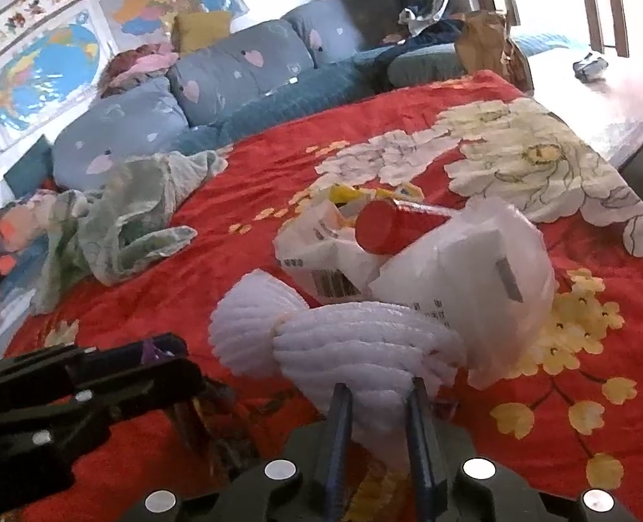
Judging by depth only, is point (98, 199) nearer to the viewer than point (278, 496)? Return a boolean.
false

Estimate depth: point (384, 35). (in inches) Tell me briefly.
104.8 inches, roughly.

How far back from the lens is point (487, 517) (inches)? Answer in a sentence.
The camera is 2.3 inches from point (487, 517).

Is it point (329, 4) or point (466, 471) that's farther from the camera? Answer in a sentence.
The farther one is point (329, 4).

What depth would a depth sensor at the camera report for point (134, 140) (inches)? Tell me briefly.
88.6 inches from the camera.

